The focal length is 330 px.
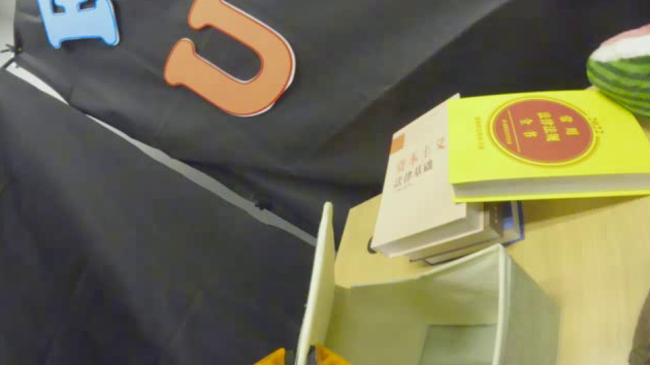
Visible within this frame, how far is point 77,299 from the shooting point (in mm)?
630

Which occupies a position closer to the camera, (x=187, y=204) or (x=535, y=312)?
(x=535, y=312)

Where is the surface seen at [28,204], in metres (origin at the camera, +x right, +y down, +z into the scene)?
(-0.827, 0.046, 0.649)

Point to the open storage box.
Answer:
(450, 341)

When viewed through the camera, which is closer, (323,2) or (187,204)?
(323,2)

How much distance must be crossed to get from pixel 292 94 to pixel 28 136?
0.84 meters

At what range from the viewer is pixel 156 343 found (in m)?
0.69

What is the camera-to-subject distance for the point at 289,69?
25.94 inches

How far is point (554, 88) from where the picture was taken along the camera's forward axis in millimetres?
493

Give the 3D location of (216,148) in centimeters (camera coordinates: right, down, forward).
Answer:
(-29.8, -11.1, 88.2)

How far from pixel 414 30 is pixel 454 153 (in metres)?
0.31

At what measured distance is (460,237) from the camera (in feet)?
1.29

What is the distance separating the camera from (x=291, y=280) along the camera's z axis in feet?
3.18

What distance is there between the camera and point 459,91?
0.58 meters

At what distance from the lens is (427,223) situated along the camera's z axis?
40.7 centimetres

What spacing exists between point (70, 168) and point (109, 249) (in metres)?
0.31

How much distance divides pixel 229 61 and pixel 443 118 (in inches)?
18.53

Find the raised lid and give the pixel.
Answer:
(318, 290)

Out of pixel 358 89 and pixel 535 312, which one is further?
pixel 358 89
